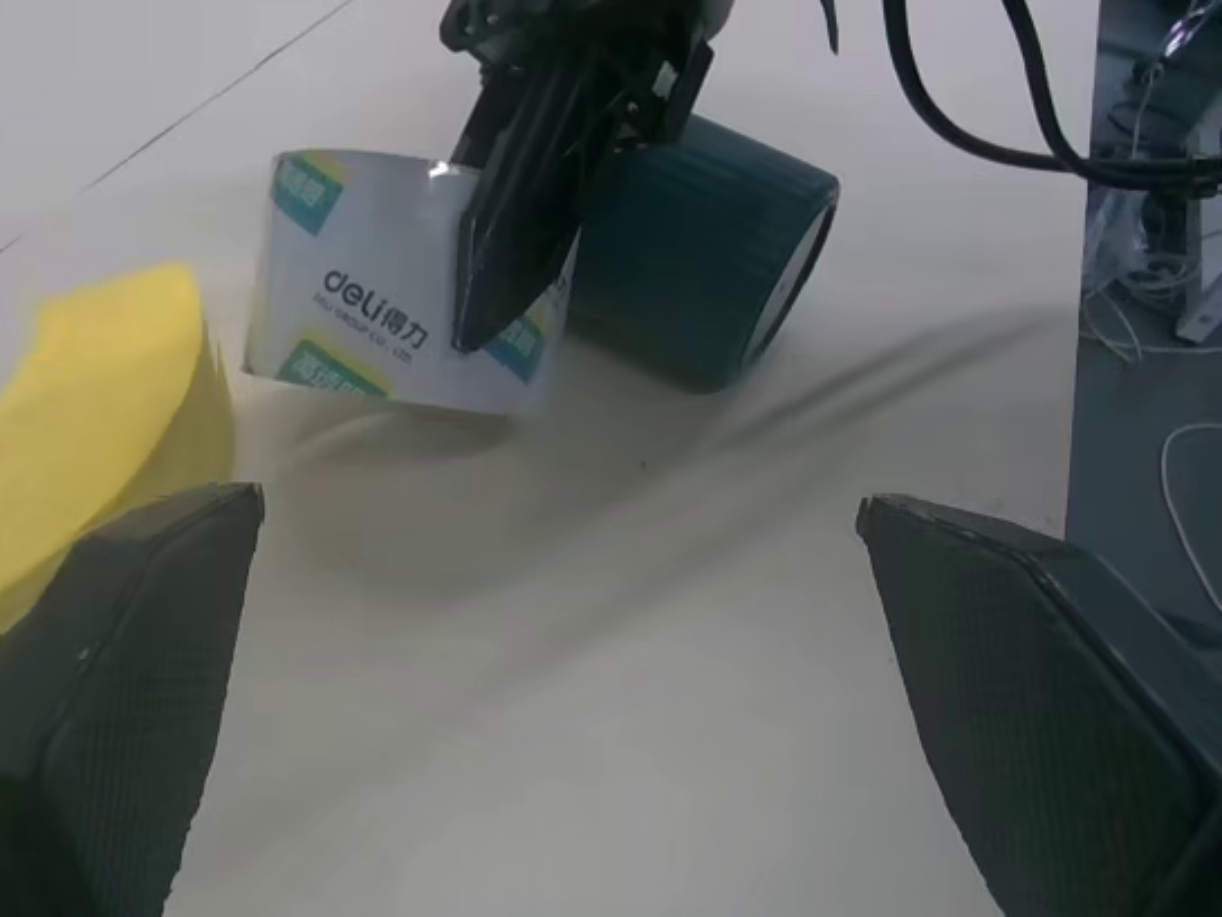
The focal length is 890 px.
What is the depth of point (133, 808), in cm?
6.7
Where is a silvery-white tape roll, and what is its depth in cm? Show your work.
Position in the image: (350, 285)
Edge pixels: (394, 401), (432, 162)
Apparent size = √((432 − 394)² + (401 − 162)²) = 242 px
Real size ≈ 6.4 cm
Distance = focal length × real size ÷ apparent size = 890 × 6.4 ÷ 242 = 23.5 cm
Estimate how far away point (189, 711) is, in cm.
7.8
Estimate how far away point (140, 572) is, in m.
0.07
